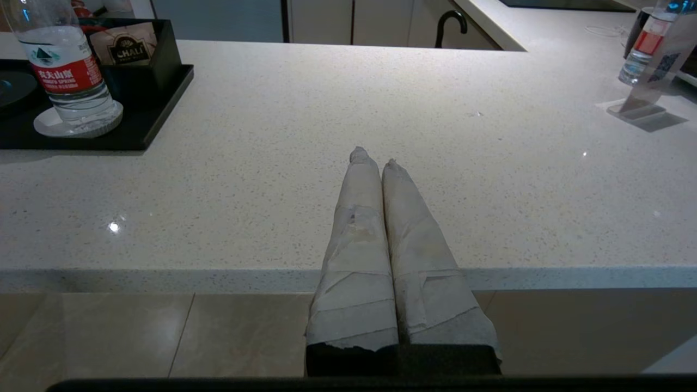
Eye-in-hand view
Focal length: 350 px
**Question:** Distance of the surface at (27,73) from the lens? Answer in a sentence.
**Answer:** Measured from the camera, the surface at (27,73) is 56.5 cm away.

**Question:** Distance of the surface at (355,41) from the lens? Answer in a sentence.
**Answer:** Measured from the camera, the surface at (355,41) is 183.9 cm away.

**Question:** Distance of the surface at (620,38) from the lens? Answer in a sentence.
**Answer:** Measured from the camera, the surface at (620,38) is 89.9 cm away.

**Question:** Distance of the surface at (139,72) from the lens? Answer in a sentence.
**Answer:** Measured from the camera, the surface at (139,72) is 48.8 cm away.

